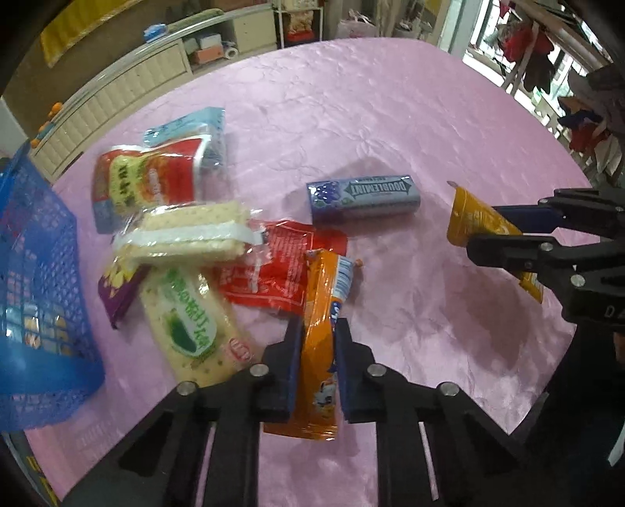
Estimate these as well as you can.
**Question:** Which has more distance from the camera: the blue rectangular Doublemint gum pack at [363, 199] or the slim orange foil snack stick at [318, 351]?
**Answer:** The blue rectangular Doublemint gum pack.

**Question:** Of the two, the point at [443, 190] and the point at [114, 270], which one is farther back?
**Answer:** The point at [443, 190].

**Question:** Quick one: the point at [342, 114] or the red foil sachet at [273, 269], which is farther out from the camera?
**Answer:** The point at [342, 114].

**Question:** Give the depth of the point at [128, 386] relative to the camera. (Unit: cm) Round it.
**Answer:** About 12 centimeters.

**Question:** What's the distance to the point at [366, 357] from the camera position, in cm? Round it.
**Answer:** About 9 centimeters.

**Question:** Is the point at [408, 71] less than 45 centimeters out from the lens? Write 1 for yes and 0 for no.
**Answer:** 1

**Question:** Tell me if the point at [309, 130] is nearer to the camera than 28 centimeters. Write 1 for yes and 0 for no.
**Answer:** 1

